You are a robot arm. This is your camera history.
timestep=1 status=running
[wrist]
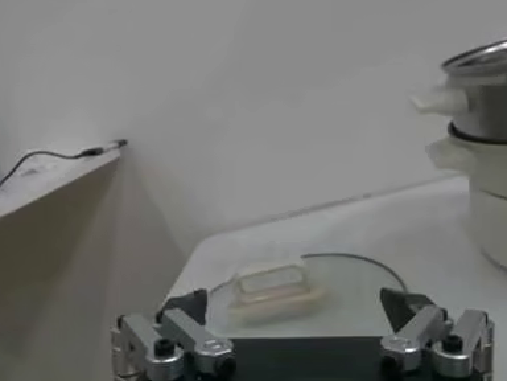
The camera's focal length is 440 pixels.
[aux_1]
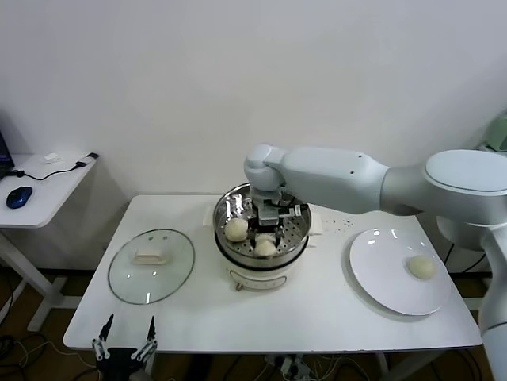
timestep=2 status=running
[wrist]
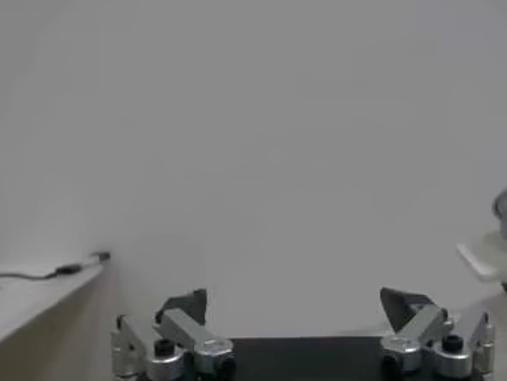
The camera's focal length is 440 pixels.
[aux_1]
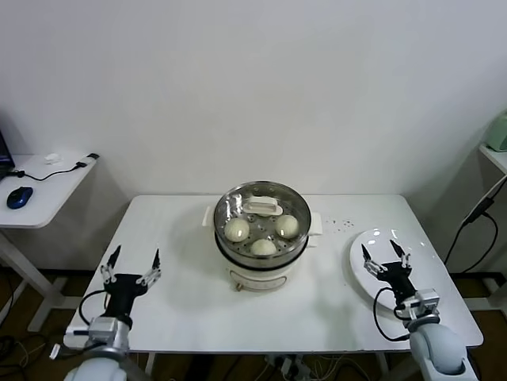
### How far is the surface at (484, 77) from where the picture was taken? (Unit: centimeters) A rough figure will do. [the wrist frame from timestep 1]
38 cm

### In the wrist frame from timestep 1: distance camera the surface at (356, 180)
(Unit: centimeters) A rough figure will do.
79 cm

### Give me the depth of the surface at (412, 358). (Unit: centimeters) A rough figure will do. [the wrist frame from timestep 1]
14 cm

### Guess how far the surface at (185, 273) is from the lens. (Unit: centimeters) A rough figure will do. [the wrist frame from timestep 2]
71 cm

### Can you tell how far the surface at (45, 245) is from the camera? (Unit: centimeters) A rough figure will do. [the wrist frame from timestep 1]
91 cm

